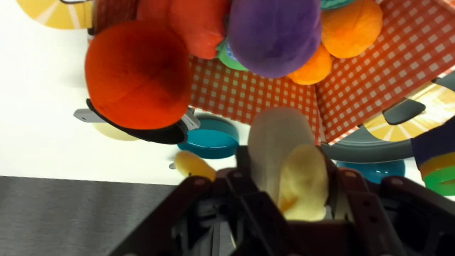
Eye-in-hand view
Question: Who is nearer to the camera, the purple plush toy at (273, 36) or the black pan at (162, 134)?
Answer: the purple plush toy

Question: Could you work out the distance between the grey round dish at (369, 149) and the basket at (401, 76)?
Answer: 287 mm

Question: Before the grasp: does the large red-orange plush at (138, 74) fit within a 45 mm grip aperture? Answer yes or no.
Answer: no

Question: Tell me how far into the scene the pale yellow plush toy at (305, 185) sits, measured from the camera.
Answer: 130 mm

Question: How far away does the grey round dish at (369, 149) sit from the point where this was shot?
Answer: 490 mm

